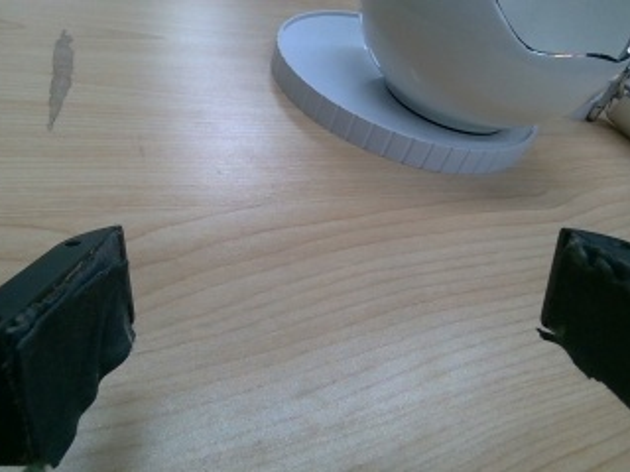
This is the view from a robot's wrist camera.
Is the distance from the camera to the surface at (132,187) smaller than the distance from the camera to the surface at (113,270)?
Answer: no
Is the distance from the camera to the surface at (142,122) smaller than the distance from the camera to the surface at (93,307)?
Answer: no
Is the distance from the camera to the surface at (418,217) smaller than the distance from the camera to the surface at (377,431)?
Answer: no
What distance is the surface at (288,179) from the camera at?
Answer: ~0.188 meters
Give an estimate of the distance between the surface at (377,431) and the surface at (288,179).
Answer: ~0.109 meters
